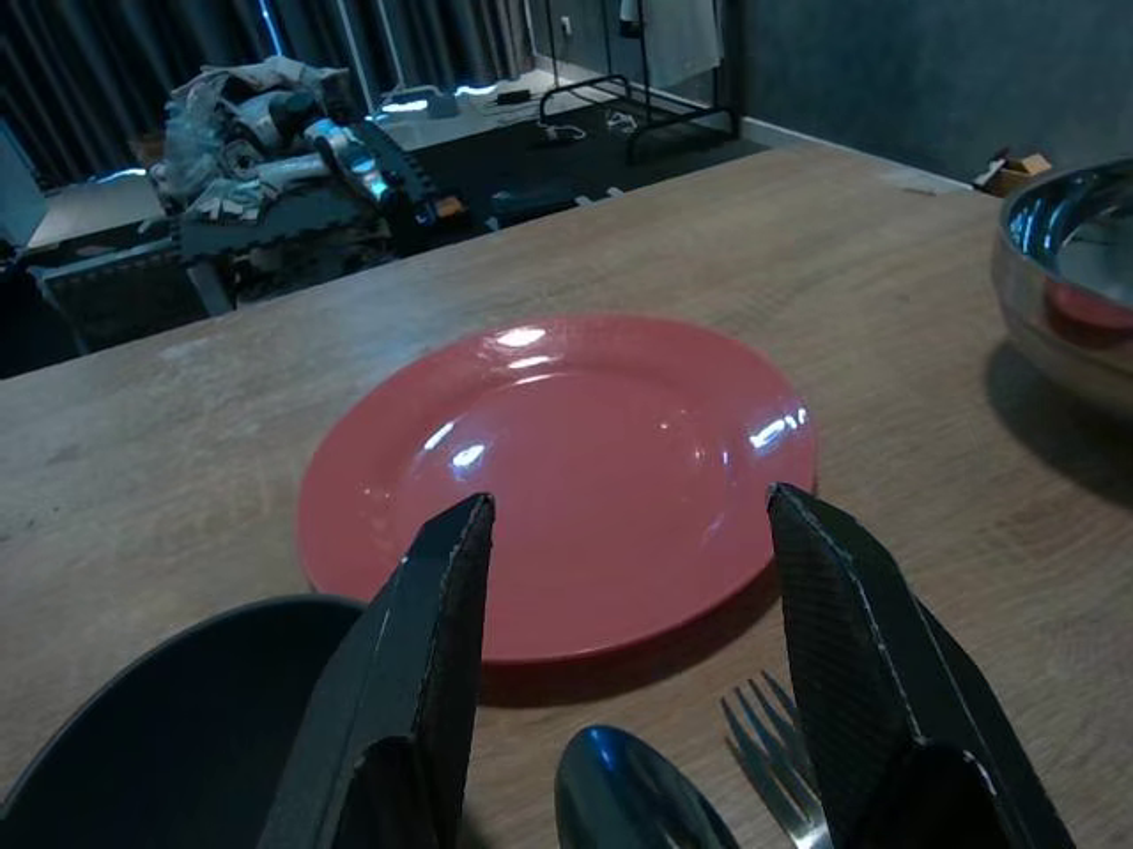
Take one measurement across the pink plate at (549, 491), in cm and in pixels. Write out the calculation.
True size ≈ 19.6 cm
Opposite edges: (299, 546), (811, 434)
Apparent size = √((811 − 299)² + (546 − 434)²) = 524 px
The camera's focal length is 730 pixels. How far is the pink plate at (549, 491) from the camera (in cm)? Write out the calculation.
Distance = focal length × true size / apparent size = 730 × 19.6 / 524 = 27.3 cm
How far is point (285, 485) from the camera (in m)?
0.315
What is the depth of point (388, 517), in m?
0.280
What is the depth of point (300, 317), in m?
0.457
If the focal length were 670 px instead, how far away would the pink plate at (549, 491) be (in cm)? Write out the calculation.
Distance = focal length × true size / apparent size = 670 × 19.6 / 524 = 25.1 cm
